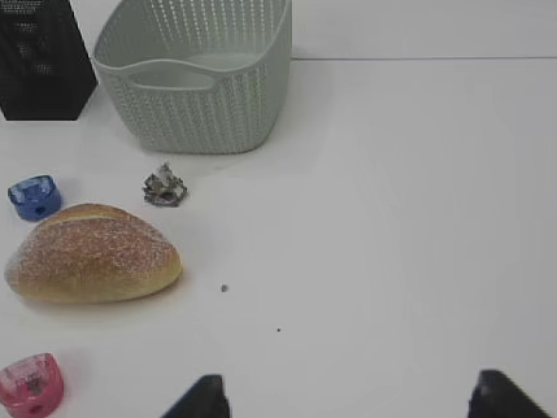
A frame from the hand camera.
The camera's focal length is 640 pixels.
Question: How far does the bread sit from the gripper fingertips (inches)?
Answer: 13.6 inches.

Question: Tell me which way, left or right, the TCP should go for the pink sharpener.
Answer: Left.

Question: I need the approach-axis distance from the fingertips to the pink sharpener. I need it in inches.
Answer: 9.2 inches.

